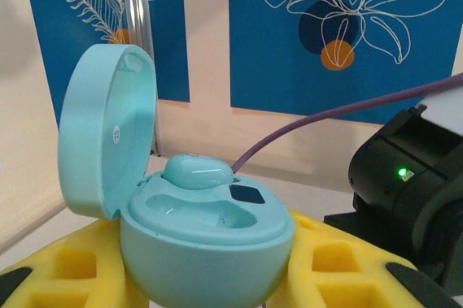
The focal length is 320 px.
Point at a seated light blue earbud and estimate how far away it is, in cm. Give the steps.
Pixel: (189, 171)
Edges: (165, 169), (233, 176)
Size in pixels = sqrt((233 - 165)^2 + (176 - 169)^2) = 68 px
Physical size: about 1.9 cm
Depth = focal length * physical size / size in pixels = 320 * 1.9 / 68 = 8.9 cm
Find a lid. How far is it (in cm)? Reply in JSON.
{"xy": [124, 105], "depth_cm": 8.7}
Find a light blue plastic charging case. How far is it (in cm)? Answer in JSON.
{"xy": [201, 247], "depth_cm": 5.5}
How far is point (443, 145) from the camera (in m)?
0.18
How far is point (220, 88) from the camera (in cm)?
77.1
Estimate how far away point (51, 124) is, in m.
0.62
